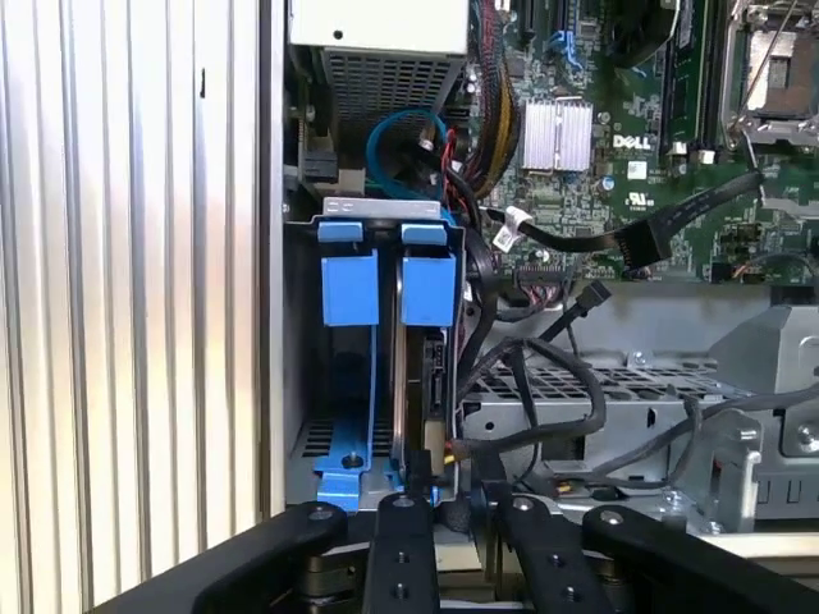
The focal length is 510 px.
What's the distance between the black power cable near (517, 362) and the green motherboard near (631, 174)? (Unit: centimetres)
~16.2 centimeters
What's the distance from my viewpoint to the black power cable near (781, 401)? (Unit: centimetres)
About 23.4 centimeters.
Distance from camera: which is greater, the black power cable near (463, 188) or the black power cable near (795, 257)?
The more distant is the black power cable near (795, 257).
